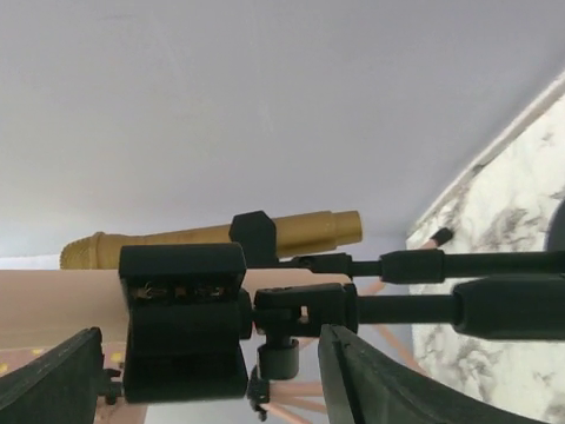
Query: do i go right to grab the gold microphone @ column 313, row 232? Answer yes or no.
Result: Yes
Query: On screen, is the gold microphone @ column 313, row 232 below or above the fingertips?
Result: Above
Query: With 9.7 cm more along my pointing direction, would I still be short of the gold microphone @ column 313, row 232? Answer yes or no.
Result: Yes
